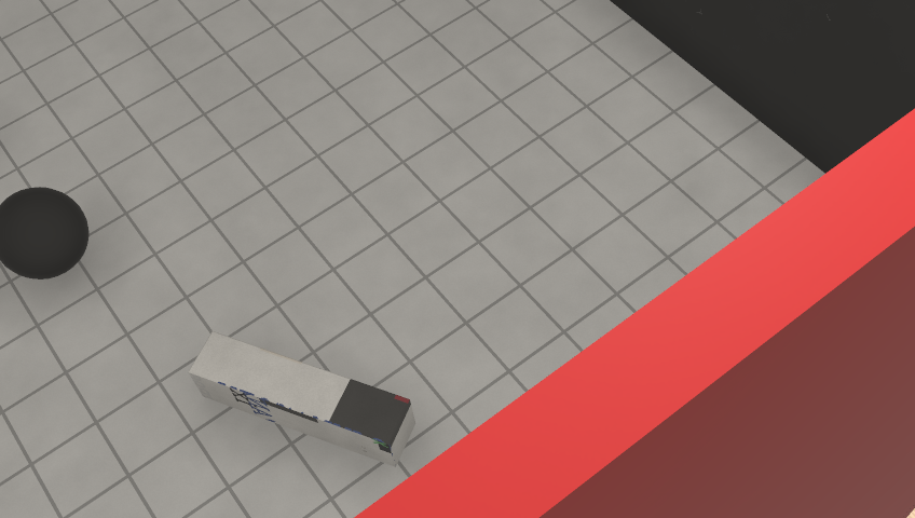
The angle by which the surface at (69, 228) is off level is 64 deg.
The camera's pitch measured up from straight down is 33 deg.
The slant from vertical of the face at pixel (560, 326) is 90 deg.
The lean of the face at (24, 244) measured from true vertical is 41 deg.
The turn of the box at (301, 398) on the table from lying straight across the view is 22 deg.
